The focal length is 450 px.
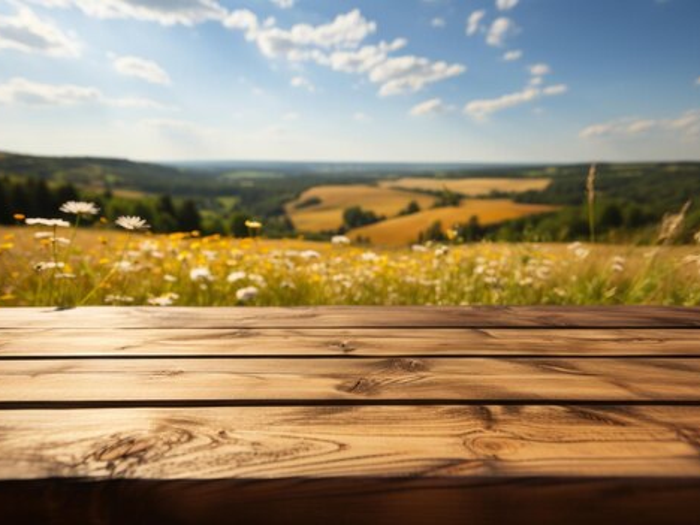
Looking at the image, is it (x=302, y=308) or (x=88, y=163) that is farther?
(x=88, y=163)

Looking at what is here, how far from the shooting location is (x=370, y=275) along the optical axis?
13.3 feet

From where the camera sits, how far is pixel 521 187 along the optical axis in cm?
6044

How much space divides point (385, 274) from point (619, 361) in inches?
118

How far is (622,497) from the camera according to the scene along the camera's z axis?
63 centimetres

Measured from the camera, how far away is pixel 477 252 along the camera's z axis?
4.64m

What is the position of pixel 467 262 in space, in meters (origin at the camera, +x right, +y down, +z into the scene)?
(1.08, 0.00, 4.24)

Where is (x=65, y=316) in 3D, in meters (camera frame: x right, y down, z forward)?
(-0.88, 0.17, 1.36)

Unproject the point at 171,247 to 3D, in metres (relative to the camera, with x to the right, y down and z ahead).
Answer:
(-1.61, -0.13, 4.01)

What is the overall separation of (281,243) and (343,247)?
57.4 inches

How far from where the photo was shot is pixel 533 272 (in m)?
4.14

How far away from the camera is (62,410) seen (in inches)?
30.4

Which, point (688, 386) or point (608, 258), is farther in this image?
point (608, 258)

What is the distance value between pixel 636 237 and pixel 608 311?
344 cm

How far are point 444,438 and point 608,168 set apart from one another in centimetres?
7293

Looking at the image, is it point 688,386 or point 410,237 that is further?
point 410,237

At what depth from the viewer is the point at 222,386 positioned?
894 mm

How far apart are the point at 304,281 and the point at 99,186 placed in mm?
67702

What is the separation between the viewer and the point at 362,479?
605 millimetres

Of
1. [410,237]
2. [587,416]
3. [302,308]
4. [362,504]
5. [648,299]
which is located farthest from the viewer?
[410,237]

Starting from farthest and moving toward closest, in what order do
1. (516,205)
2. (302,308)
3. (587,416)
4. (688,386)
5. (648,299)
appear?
(516,205)
(648,299)
(302,308)
(688,386)
(587,416)

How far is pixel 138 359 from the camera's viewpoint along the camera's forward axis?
104 cm

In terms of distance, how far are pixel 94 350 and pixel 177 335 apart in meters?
0.21
